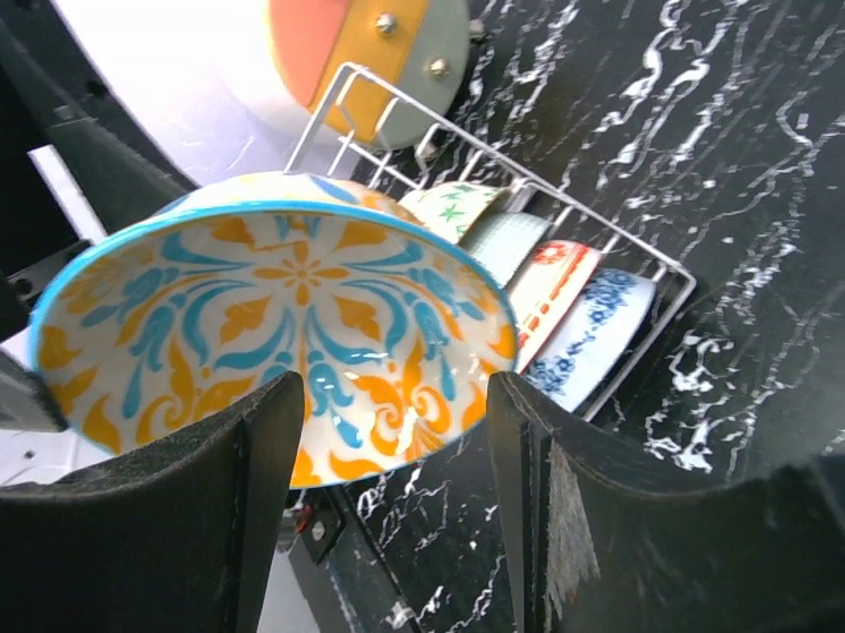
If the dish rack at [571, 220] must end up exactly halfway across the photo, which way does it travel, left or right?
left
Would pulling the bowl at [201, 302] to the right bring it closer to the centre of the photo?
yes
